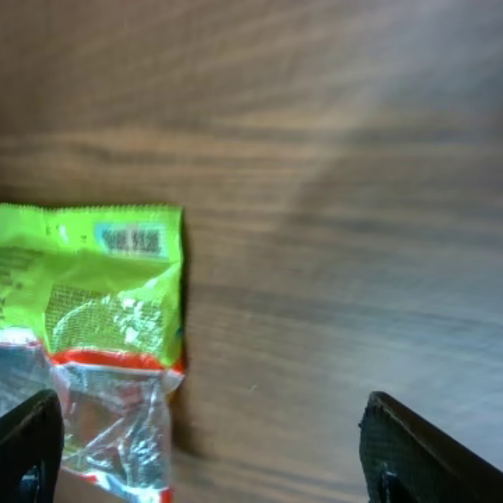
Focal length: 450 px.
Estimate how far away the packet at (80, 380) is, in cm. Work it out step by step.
True size ≈ 14.4 cm
Endpoints: (80, 208), (80, 474)
Apparent size = 474 − 208 = 266 px
Depth = focal length × true size ÷ apparent size = 450 × 14.4 ÷ 266 = 24.4 cm
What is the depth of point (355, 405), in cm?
19.0
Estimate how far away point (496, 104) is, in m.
0.127
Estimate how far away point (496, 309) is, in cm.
14.6
